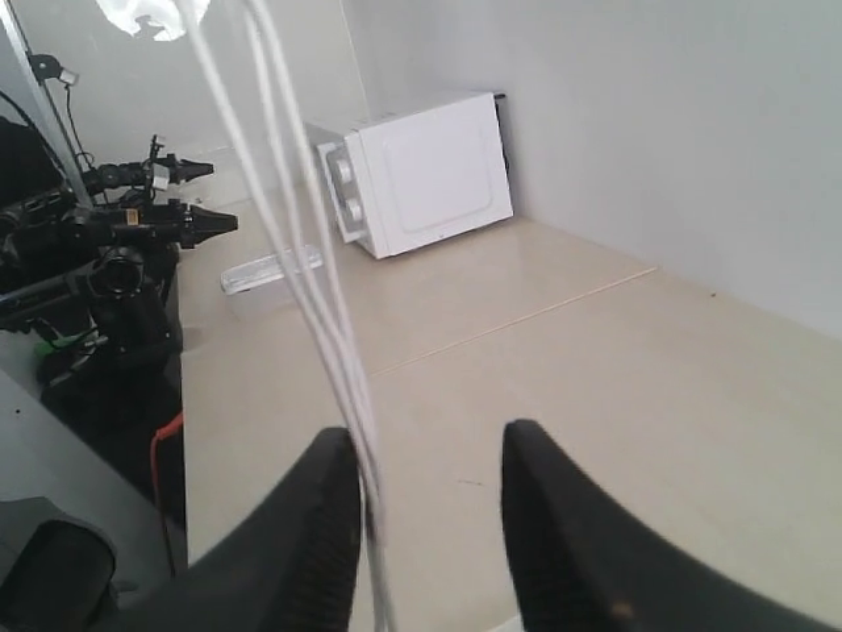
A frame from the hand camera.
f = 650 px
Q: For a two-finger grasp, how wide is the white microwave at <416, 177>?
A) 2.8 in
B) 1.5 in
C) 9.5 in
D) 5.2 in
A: C
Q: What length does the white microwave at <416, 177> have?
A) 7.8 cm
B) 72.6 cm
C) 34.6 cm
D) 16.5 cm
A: C
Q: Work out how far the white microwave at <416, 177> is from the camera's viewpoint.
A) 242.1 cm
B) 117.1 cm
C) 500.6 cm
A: B
